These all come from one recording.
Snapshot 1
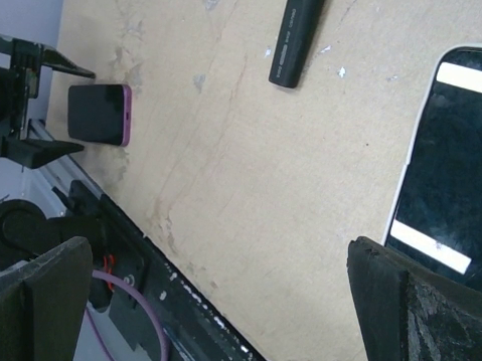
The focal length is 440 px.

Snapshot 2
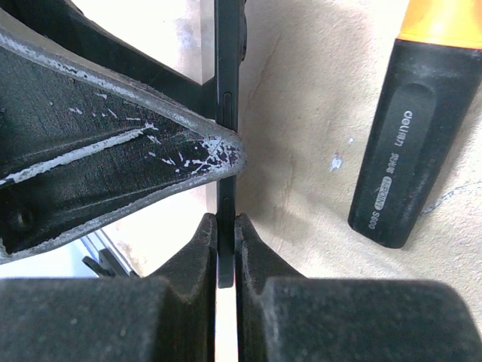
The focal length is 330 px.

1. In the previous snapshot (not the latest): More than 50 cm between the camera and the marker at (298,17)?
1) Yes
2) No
2
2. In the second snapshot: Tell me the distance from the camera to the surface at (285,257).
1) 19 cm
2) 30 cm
1
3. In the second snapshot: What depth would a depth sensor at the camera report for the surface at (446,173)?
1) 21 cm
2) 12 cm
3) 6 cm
2
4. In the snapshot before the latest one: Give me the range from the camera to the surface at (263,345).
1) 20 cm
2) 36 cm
2
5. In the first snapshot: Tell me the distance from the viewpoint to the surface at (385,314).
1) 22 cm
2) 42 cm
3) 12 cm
3
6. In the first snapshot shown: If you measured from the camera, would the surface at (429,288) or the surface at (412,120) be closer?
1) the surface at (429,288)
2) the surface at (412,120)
1
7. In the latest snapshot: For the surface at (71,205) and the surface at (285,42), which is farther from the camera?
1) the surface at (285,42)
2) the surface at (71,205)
1
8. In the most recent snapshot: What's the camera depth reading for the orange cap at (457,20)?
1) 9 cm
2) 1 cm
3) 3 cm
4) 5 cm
1
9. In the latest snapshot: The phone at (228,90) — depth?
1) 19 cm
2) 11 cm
2
